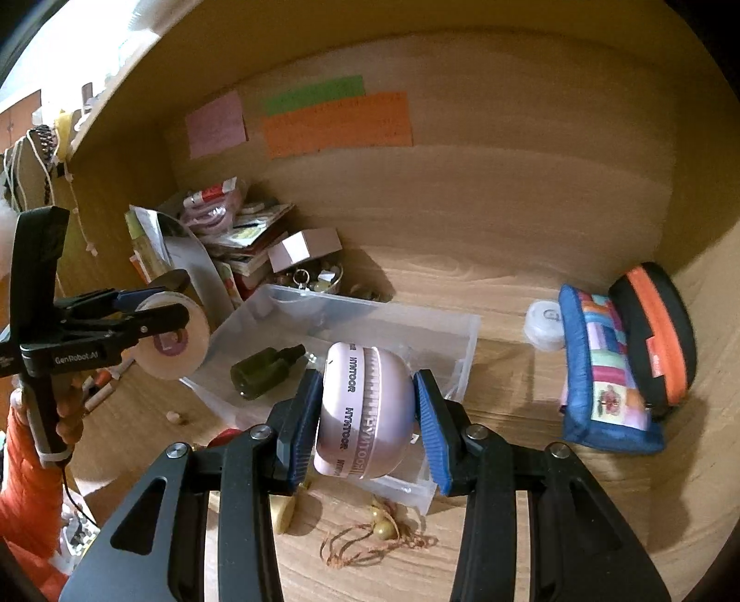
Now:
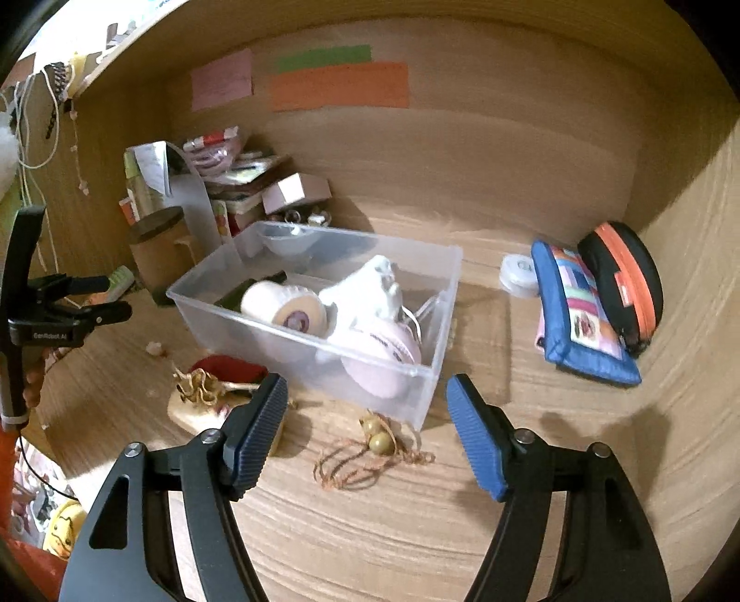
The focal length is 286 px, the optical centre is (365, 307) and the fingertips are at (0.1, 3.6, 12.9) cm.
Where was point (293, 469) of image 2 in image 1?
[303, 546]
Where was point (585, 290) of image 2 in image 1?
[613, 351]
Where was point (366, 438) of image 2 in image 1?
[371, 523]
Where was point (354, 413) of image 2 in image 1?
[361, 496]
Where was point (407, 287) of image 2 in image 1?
[422, 348]
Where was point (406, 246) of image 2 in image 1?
[420, 313]
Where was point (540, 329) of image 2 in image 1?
[564, 395]
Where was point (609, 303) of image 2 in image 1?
[638, 366]
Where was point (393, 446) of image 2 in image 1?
[395, 534]
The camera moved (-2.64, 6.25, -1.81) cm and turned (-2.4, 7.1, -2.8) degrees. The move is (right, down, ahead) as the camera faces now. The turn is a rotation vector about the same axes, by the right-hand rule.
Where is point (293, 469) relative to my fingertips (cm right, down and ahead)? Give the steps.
In image 1: (303, 546)
Lens distortion: too large to triangulate
Depth by eye ~ 18.7 cm
Right of the camera ~ -5.5 cm
Down from the camera ~ 12.3 cm
Offset = (right, down, depth) - fingertips = (-5.5, 12.3, 18.7) - (0.1, 3.6, 12.9) = (-5.6, 8.7, 5.8) cm
Between the fingers? no
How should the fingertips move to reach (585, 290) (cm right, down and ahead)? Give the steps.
In image 1: (613, 351)
Lens distortion: too large to triangulate
Depth by eye ~ 23.8 cm
Right of the camera ~ 23.5 cm
Down from the camera ~ -1.9 cm
Offset = (right, down, depth) - fingertips = (23.5, -1.9, 23.8) - (0.1, 3.6, 12.9) = (23.4, -5.5, 10.9) cm
Between the fingers? no
